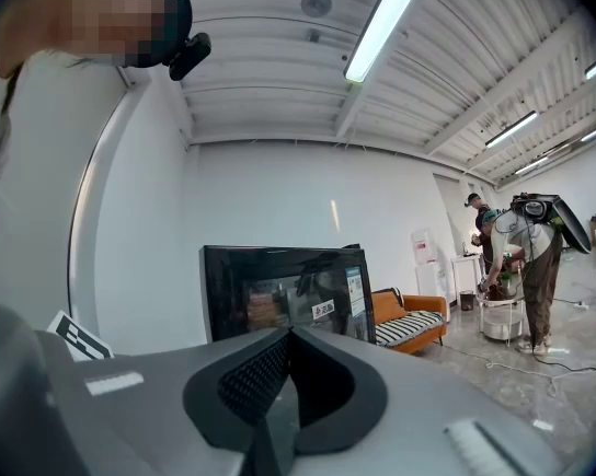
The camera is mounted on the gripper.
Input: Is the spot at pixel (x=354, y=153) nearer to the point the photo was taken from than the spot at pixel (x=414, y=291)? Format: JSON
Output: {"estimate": false}
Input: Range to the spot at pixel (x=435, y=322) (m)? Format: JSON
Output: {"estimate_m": 1.14}
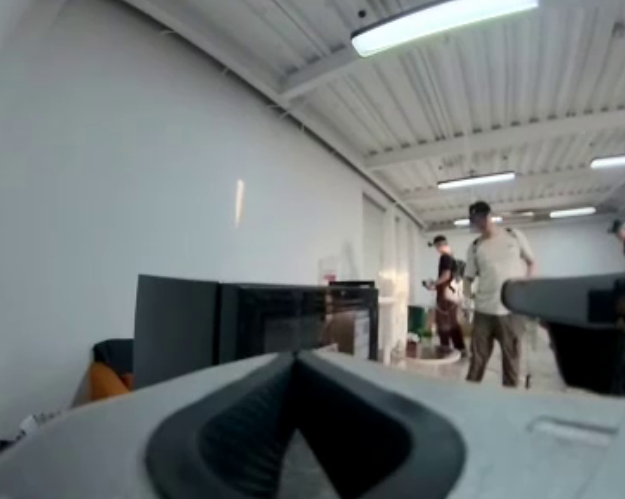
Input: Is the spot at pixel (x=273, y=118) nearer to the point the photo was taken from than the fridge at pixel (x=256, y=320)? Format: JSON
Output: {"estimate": false}
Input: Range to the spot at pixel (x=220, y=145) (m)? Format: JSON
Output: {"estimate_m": 1.75}
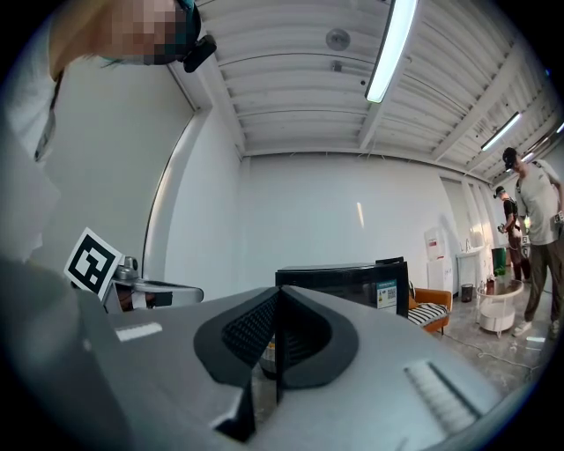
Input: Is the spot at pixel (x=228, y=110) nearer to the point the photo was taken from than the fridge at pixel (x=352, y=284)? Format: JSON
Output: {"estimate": false}
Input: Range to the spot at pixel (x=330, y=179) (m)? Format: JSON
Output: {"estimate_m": 1.84}
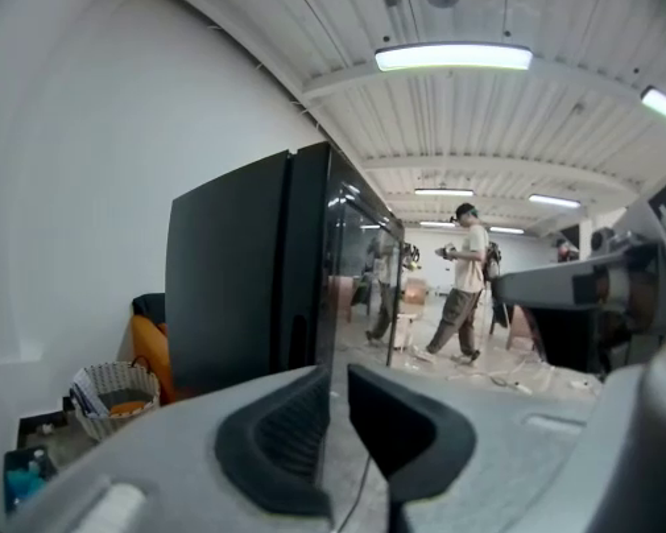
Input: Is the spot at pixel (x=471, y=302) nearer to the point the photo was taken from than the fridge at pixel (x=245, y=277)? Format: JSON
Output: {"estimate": false}
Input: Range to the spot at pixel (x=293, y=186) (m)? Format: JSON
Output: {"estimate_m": 0.17}
